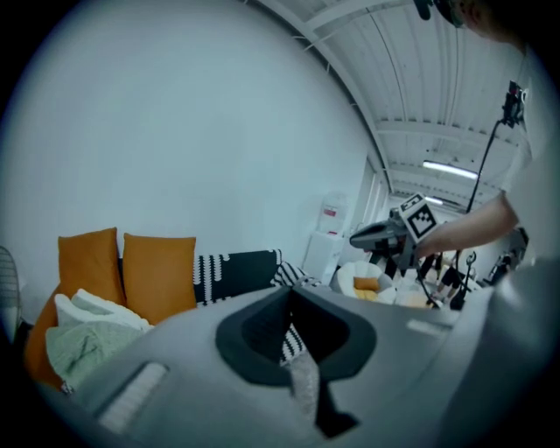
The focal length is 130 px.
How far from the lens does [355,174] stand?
207.5cm

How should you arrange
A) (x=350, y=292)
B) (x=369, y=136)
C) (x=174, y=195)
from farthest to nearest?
(x=369, y=136)
(x=350, y=292)
(x=174, y=195)

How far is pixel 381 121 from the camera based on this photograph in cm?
171.1

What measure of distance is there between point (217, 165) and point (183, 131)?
30.6cm

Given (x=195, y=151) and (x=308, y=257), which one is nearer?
(x=195, y=151)

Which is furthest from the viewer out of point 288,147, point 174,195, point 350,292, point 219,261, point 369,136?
point 369,136

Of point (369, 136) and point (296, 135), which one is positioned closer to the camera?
point (296, 135)

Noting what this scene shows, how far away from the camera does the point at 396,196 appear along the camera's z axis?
4845 mm

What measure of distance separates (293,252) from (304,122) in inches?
55.38

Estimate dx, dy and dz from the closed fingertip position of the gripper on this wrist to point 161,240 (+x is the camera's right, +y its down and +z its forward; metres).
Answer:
(-0.744, 0.051, 0.514)

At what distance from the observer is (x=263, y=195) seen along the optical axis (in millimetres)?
1080

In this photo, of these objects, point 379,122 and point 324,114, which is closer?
point 324,114

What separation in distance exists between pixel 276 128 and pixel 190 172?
2.466 feet

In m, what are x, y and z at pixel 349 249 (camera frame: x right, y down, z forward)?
(1.224, 0.501, 2.282)

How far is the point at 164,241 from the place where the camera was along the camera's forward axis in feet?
2.067

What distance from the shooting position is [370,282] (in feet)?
5.503

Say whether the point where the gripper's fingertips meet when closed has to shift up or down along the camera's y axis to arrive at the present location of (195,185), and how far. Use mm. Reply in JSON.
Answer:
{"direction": "up", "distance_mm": 291}

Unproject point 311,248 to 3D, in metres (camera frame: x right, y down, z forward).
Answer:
(0.348, 0.322, 1.591)

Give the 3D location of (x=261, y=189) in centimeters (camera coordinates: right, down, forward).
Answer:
(-18.4, -27.4, 104.8)

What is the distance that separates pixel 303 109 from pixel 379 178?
392.2cm

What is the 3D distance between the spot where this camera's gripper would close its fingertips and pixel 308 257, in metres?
1.594

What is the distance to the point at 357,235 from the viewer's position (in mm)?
290

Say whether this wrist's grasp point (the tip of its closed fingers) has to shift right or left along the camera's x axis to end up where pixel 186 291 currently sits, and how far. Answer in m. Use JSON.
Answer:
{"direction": "left", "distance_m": 0.556}

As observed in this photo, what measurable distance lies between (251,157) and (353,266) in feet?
7.120

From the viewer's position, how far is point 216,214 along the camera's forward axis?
87.9cm

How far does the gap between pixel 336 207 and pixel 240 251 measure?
44.34 inches

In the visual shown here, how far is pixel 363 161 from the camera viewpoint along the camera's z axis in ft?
7.203
